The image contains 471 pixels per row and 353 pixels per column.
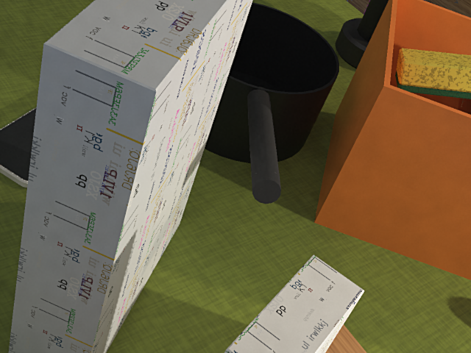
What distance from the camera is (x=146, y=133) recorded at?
33.6 centimetres

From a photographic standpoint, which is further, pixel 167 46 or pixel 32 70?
pixel 32 70

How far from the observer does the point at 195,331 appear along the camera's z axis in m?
0.565

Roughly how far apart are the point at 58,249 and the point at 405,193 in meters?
0.359

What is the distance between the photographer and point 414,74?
25.85 inches

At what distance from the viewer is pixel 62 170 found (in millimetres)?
367

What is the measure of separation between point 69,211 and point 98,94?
83 millimetres

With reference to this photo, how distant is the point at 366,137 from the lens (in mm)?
625

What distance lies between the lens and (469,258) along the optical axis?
2.245ft

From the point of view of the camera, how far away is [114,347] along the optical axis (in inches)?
21.03

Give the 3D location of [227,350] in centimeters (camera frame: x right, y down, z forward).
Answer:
(-0.4, 8.8, 35.5)

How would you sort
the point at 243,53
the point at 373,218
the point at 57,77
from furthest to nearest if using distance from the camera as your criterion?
the point at 243,53
the point at 373,218
the point at 57,77

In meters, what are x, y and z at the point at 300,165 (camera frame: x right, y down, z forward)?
(0.070, -0.012, 0.759)

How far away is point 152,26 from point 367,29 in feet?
2.044

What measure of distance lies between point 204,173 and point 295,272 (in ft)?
0.460

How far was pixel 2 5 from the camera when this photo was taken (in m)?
0.825

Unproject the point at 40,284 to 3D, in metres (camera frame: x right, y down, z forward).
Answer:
(-0.119, 0.066, 0.430)

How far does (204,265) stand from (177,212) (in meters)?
0.059

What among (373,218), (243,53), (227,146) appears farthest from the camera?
(243,53)

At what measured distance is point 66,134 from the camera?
0.351 meters

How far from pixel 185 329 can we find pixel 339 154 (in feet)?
0.799

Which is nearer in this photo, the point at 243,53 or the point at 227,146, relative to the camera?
the point at 227,146

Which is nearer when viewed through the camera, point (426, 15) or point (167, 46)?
point (167, 46)
